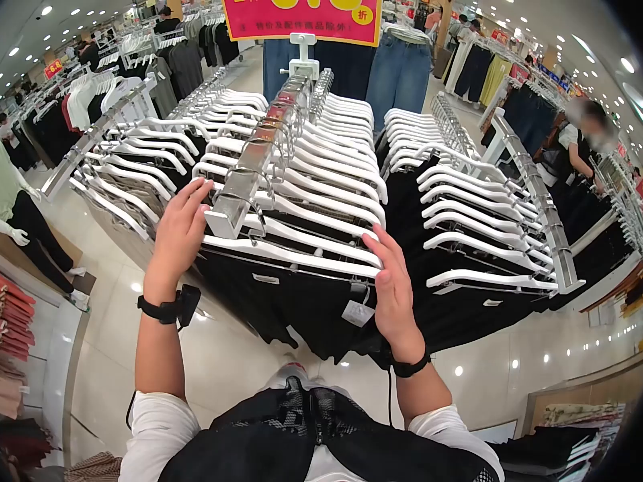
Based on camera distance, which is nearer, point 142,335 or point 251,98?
point 142,335

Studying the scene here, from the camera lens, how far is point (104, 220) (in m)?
0.45

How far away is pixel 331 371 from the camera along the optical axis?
4.866 ft

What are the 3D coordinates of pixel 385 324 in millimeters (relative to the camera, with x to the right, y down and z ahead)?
(85, 109, 303)

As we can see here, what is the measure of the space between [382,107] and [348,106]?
144.1 centimetres

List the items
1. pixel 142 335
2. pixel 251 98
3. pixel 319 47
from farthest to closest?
pixel 319 47
pixel 251 98
pixel 142 335

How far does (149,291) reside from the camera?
292 millimetres

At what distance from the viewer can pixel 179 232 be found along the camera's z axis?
307mm

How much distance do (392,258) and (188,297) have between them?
1.030ft

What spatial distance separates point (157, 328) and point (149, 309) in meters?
0.03

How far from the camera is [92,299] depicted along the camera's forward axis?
4.647 feet

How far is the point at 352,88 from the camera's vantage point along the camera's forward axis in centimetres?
179.4

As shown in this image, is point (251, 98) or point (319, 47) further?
point (319, 47)

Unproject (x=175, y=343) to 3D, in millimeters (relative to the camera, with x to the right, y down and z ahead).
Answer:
(-230, 168, 322)

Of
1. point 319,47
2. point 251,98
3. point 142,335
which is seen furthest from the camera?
point 319,47

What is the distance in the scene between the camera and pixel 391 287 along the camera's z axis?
0.957ft

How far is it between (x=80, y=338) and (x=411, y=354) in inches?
90.22

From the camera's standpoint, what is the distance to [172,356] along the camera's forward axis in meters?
0.30

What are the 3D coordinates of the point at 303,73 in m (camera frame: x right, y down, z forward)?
(-0.026, -0.310, 0.381)

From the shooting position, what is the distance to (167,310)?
310 millimetres

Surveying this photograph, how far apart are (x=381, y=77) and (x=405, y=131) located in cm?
143.7

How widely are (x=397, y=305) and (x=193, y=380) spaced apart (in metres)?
1.57
